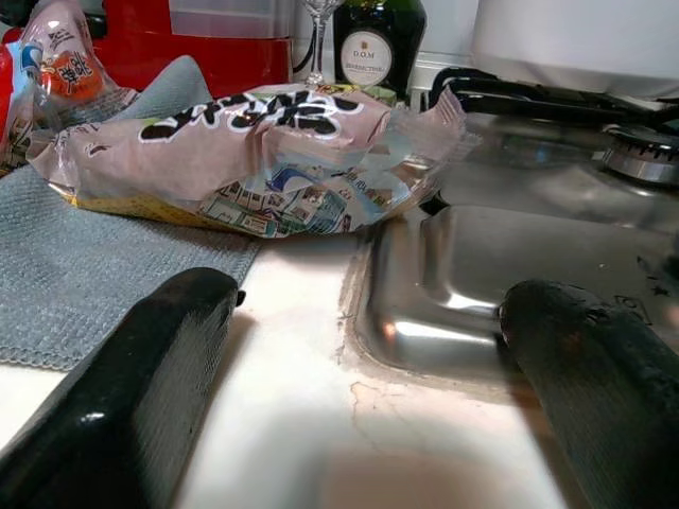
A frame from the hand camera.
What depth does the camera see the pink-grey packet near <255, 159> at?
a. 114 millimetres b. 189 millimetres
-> a.
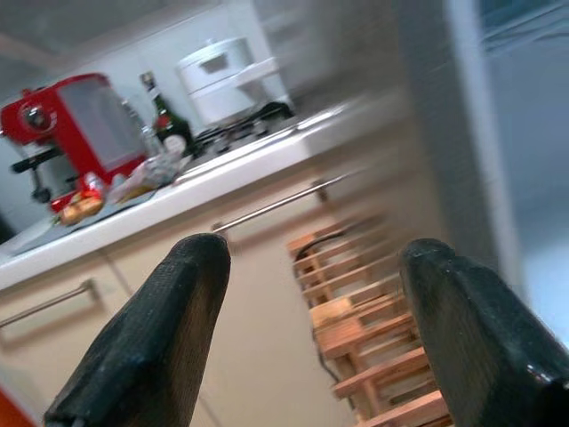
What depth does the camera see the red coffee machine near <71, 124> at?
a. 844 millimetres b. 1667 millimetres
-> a.
